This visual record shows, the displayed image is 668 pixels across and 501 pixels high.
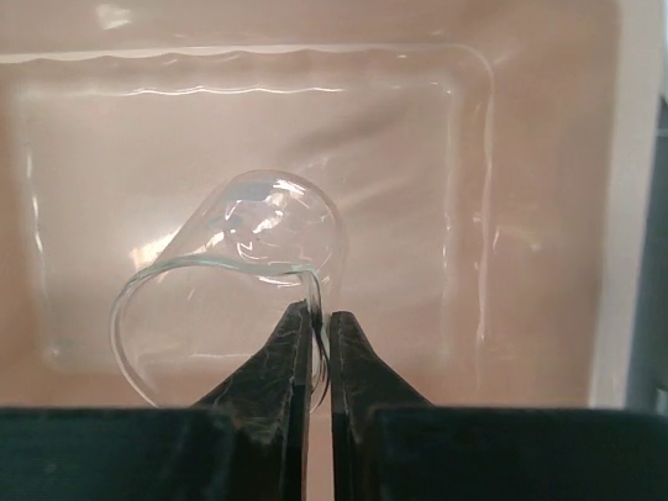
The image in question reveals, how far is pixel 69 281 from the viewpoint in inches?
12.01

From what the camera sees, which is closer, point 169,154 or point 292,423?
point 292,423

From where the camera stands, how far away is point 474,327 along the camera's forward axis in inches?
10.60

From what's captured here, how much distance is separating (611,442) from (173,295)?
292 millimetres

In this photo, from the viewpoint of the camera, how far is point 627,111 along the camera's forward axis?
139 millimetres

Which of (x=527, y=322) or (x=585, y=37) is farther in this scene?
(x=527, y=322)

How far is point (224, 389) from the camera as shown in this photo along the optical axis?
0.09 meters

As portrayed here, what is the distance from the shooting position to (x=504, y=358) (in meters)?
0.23

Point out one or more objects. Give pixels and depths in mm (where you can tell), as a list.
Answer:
- pink tub [621,144]: 141 mm
- clear cup-like glass vessel [225,269]

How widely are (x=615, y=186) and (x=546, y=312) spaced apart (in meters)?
0.06

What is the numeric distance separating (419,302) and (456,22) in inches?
5.91

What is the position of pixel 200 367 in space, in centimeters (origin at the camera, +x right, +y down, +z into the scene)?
(-7.8, 6.8, 30.9)

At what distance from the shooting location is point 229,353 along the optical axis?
0.31 m

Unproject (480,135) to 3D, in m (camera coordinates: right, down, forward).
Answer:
(0.068, -0.054, 0.249)

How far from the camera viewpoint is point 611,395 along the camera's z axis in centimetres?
15.6

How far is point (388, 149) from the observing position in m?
0.28

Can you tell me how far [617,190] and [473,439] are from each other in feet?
0.44

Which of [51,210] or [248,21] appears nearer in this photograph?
[248,21]
